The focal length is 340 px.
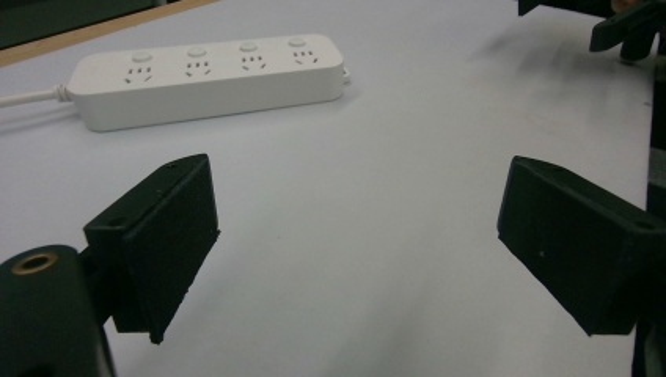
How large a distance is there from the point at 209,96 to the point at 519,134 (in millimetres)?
239

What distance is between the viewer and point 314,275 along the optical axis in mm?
175

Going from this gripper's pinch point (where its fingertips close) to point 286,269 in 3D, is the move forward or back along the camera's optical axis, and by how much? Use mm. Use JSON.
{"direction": "forward", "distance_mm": 65}

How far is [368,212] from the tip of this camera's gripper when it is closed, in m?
0.095

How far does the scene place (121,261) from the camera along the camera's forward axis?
6.5 cm

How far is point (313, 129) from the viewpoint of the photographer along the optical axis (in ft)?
0.864

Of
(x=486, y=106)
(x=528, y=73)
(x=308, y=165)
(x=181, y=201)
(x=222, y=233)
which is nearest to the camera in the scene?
(x=181, y=201)

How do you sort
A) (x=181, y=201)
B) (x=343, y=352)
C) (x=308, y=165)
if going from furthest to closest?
(x=308, y=165) > (x=343, y=352) > (x=181, y=201)

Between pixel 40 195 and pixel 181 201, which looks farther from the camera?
pixel 40 195

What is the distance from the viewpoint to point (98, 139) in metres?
0.249

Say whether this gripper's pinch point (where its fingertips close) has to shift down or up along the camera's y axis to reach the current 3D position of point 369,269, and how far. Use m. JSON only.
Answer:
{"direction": "down", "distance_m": 0.040}

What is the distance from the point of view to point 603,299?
0.224 ft

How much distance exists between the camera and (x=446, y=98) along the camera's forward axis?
0.302 m

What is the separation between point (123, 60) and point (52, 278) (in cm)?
26.4

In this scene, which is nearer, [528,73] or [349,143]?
[349,143]

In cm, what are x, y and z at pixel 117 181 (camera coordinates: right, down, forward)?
(-14.0, -0.5, 22.0)

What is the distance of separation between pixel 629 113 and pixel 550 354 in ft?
0.825

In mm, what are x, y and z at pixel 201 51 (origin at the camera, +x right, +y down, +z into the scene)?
(-107, -113, 277)

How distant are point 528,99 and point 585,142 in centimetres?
6.4

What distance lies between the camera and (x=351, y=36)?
39.0 cm

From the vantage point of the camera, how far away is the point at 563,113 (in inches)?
11.32

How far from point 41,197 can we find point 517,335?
27.6cm

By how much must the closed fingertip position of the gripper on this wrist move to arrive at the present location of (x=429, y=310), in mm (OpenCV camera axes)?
(36, 56, 51)

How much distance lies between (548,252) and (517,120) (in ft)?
0.763

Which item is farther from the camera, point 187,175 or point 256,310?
point 256,310

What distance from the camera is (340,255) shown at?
18.4 cm

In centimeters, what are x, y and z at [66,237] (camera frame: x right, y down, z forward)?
(-14.8, 2.7, 18.8)
